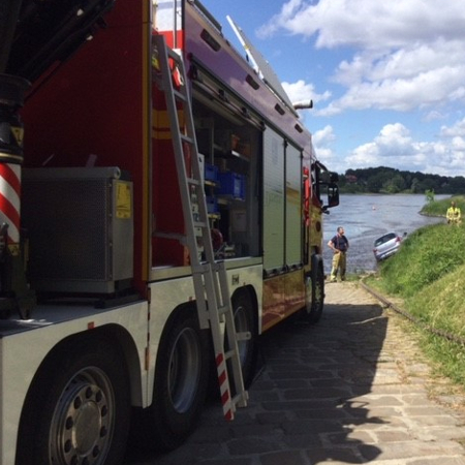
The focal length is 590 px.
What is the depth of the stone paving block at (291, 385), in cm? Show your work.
Endpoints: (276, 384), (309, 384)
Actual span ≈ 35.7 cm
Span in pixels = 309 − 276 = 33 px
Distance from the camera = focal length × actual span / span in pixels = 590 × 35.7 / 33 = 638.3 cm
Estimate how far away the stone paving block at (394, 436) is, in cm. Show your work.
Endpoints: (377, 436), (410, 435)
Actual span ≈ 26.7 cm
Span in pixels = √((410 − 377)² + (436 − 435)²) = 33 px
Distance from the camera = focal length × actual span / span in pixels = 590 × 26.7 / 33 = 477.4 cm
